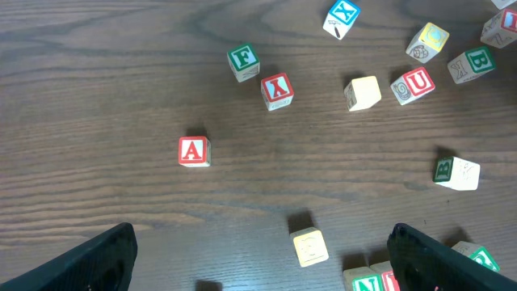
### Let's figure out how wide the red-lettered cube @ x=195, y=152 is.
Approx. 3.4 centimeters.

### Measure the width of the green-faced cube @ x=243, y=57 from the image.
Approx. 3.4 centimeters.

